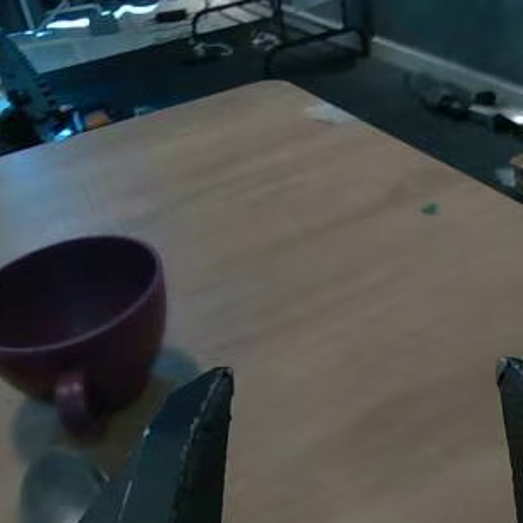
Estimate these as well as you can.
Question: So the gripper opens to 58 millimetres. Is the small dark red bowl located at [81, 355] too wide for it? True or false?
Answer: true

Question: Considering the location of the spoon located at [60, 484], what displacement along the camera's left/right, up/down and forward/back would the small dark red bowl located at [81, 355] need to reach it?
Answer: 4 millimetres left; 51 millimetres down; 13 millimetres back

